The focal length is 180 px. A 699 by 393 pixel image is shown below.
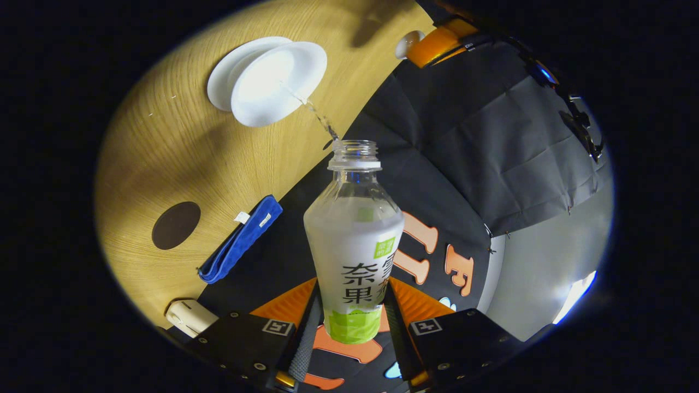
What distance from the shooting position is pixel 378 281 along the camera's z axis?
93 millimetres

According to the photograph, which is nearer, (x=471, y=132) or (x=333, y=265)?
(x=333, y=265)

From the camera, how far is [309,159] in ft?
1.730

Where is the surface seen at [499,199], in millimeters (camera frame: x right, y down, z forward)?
(1007, -12, 858)

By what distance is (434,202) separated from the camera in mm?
762

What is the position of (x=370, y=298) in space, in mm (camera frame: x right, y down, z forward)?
(13, 71, 96)

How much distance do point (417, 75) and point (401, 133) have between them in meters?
0.431

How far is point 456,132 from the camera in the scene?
0.740m

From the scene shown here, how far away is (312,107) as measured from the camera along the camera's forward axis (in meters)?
0.288

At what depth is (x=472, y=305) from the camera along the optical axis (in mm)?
616

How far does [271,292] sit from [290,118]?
0.484 m

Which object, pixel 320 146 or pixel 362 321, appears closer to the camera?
pixel 362 321

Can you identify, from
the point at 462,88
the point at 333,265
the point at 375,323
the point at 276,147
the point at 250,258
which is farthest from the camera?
the point at 462,88

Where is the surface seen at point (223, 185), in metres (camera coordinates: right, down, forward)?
(-0.198, -0.027, 0.223)

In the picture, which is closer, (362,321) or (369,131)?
(362,321)

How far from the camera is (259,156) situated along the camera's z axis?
10.43 inches

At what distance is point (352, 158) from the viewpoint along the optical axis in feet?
0.286

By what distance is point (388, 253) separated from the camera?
88 mm

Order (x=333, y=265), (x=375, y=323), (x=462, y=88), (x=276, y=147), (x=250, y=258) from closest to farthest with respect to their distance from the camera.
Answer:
(x=333, y=265) < (x=375, y=323) < (x=276, y=147) < (x=250, y=258) < (x=462, y=88)

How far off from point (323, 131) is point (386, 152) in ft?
1.223

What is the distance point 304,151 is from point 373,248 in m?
0.420

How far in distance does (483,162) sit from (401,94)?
630mm

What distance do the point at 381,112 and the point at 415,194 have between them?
0.473 m
